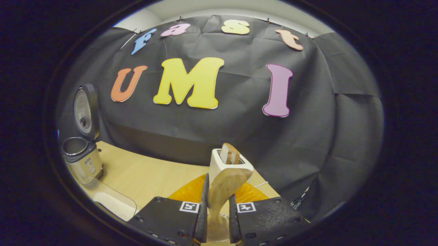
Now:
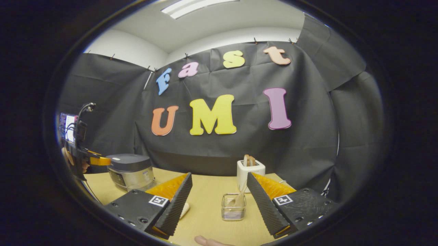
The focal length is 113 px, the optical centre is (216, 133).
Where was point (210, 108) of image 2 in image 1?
[188, 71]
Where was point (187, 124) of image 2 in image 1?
[152, 89]
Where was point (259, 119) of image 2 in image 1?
[252, 97]
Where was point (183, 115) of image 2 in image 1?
[150, 77]
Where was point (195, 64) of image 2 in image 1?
[187, 25]
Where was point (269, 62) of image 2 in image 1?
[278, 40]
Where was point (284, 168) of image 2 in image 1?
[267, 163]
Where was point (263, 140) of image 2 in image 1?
[251, 126]
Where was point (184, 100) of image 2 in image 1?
[157, 59]
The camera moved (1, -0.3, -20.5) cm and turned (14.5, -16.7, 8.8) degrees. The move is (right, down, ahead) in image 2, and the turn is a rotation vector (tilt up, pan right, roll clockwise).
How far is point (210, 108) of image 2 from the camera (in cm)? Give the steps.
Same point in image 1: (188, 71)
Lens distortion: too large to triangulate
Depth by eye ~ 77.1 cm
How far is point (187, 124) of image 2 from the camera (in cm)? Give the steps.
Same point in image 1: (152, 89)
Lens distortion: too large to triangulate
Depth by eye ~ 82.1 cm
